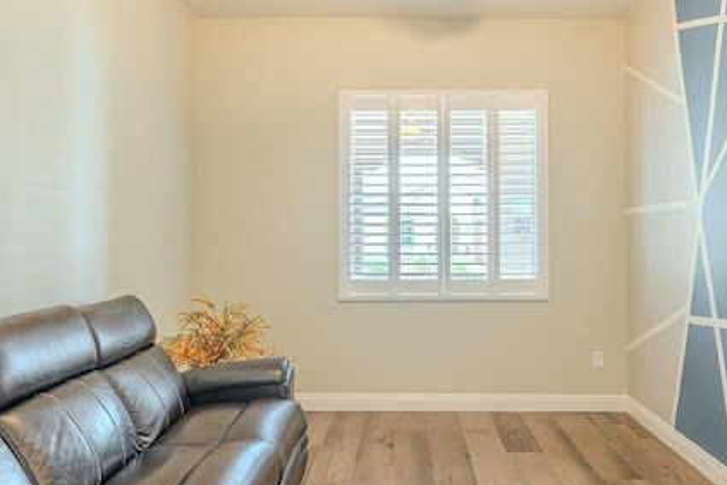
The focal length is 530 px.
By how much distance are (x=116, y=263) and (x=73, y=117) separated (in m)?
0.85

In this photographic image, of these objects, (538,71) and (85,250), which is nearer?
(85,250)

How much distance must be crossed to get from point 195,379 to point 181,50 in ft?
8.19

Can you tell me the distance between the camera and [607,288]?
401cm

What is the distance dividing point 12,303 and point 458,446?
2.56 m

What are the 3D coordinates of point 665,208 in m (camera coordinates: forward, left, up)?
(3.38, -2.03, 0.23)

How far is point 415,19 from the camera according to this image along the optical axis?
13.5ft

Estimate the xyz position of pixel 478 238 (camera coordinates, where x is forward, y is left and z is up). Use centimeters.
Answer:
(407, -91, 4)

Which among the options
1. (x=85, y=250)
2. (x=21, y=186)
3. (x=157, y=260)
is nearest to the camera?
(x=21, y=186)

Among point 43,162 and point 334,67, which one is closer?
point 43,162

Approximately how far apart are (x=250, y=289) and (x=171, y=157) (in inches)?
45.3

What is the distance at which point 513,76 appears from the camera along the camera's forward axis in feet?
13.4

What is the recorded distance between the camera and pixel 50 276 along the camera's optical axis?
8.64ft

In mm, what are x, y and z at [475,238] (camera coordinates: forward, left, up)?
(4073, -882, 35)

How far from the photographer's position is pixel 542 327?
404 cm

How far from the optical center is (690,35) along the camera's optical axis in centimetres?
307

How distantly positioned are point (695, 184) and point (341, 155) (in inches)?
97.6

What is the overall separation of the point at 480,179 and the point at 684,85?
152 cm

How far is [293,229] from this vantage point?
4.24 m

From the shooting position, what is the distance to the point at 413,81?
13.6 ft

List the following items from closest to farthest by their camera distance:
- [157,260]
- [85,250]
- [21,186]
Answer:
[21,186]
[85,250]
[157,260]

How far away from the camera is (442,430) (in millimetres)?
3685
